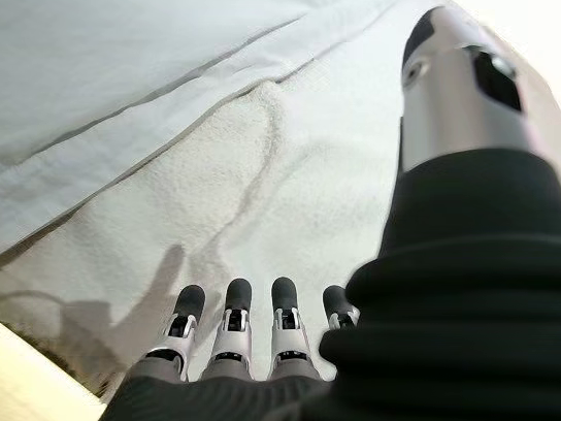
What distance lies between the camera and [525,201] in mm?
54

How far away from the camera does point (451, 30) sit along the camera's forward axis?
75 mm

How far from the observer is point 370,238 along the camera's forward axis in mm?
310

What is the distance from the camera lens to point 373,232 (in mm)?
312

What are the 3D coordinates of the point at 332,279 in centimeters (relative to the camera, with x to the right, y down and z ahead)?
(4.6, 6.3, 29.1)

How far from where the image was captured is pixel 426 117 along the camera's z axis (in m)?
0.070

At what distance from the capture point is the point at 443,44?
7.4 cm

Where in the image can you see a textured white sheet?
(233,207)

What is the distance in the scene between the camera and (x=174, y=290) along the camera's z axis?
26.0 centimetres

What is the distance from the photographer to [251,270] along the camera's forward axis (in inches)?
10.77

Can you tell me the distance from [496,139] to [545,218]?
0.054ft

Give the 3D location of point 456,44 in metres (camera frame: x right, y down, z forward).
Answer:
(0.038, -0.036, 0.072)
